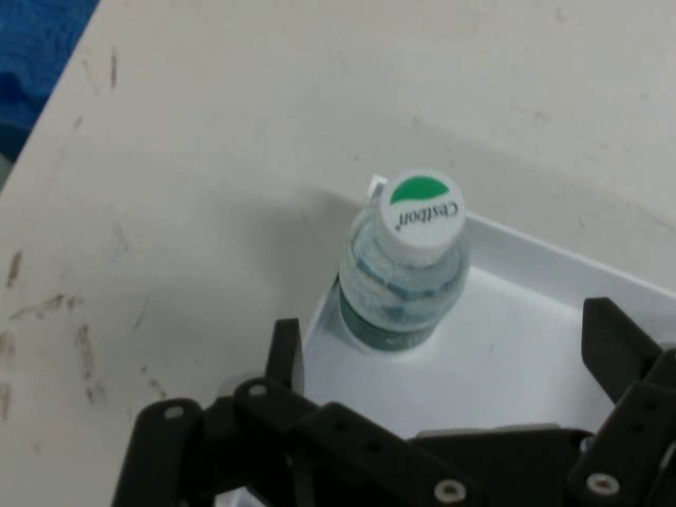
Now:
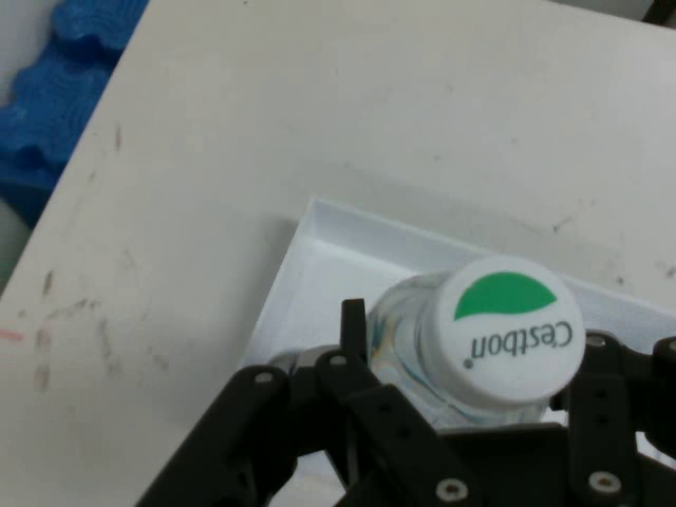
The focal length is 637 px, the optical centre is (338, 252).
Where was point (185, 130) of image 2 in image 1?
[203, 62]
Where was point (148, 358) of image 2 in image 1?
[142, 382]
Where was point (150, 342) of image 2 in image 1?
[146, 360]
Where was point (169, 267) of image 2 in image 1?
[175, 257]
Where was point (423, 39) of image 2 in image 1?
out of view
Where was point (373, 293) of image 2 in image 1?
[451, 309]
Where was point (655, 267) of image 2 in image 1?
out of view
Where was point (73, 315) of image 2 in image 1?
[45, 316]
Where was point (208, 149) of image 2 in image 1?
[233, 91]
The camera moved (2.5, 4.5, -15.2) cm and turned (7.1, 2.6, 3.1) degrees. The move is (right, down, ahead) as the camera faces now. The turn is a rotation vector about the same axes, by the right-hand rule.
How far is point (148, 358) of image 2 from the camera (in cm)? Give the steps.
Same point in image 1: (142, 382)
Lens distortion: small
Without the rotation = (142, 382) rotated by (-7.1, -2.6, -3.1) degrees = (112, 481)
Parallax in y = 481 - 358 = 123 px
Pixels from centre = 481 - 252 = 229 px
Depth = (focal length · move down - pixels from centre · move ahead) / parallax = (637 · 4.5 - 229 · (-15.2)) / 123 = (2866.5 - (-3480.8)) / 123 = 6347.3 / 123 = 51.6 cm
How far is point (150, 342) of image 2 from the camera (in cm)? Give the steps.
Same point in image 1: (146, 360)
Lens distortion: small
Without the rotation = (146, 360) rotated by (-7.1, -2.6, -3.1) degrees = (116, 457)
Parallax in y = 457 - 342 = 115 px
Pixels from centre = 457 - 252 = 205 px
Depth = (focal length · move down - pixels from centre · move ahead) / parallax = (637 · 4.5 - 205 · (-15.2)) / 115 = (2866.5 - (-3116)) / 115 = 5982.5 / 115 = 52.0 cm
